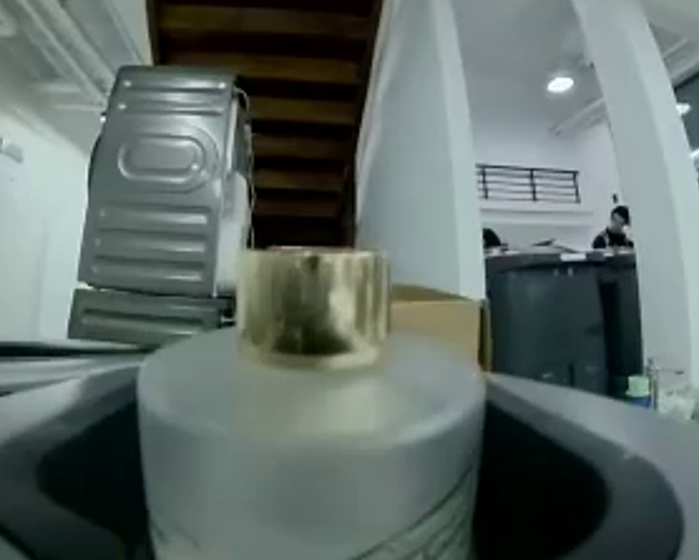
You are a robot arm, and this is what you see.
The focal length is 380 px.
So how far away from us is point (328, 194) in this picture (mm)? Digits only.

2687

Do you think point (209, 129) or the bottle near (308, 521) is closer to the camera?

bottle near (308, 521)

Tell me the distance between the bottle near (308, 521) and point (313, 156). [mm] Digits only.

2438

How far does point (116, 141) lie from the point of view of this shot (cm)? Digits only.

111.8

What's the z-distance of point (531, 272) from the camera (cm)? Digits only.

143.3

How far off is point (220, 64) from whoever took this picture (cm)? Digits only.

181.4

